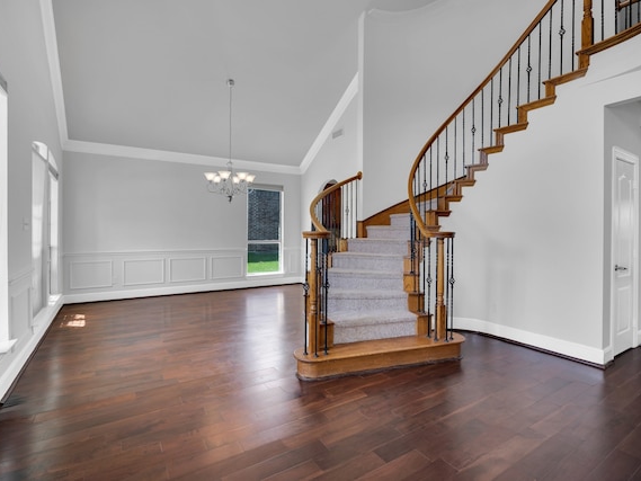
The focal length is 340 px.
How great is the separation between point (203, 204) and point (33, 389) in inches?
188

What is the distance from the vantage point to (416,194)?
5416mm

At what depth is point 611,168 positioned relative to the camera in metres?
3.25

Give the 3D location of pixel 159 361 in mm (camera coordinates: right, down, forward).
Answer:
(-1543, 1152, 3214)

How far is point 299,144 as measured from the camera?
727cm

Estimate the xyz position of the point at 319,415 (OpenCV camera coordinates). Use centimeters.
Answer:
(-1, 117, 228)

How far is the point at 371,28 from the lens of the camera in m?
5.15

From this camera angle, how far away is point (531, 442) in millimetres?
2026

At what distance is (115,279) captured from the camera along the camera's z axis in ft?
20.0

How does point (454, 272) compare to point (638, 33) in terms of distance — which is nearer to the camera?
point (638, 33)

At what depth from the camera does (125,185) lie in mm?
6183

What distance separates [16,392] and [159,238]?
4213 millimetres

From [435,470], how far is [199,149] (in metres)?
6.49

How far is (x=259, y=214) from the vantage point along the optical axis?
306 inches

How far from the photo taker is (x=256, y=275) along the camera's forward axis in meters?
7.67

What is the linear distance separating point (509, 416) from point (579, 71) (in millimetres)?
3095

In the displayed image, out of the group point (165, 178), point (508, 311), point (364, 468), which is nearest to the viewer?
point (364, 468)

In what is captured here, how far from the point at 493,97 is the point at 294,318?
171 inches

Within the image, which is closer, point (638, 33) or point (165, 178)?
point (638, 33)

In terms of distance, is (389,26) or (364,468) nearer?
(364,468)

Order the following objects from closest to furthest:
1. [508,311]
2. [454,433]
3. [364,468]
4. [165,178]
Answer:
[364,468], [454,433], [508,311], [165,178]

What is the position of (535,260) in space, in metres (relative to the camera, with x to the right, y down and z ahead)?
(2.25, 0.21, 3.67)

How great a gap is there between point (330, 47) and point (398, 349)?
4.55 metres
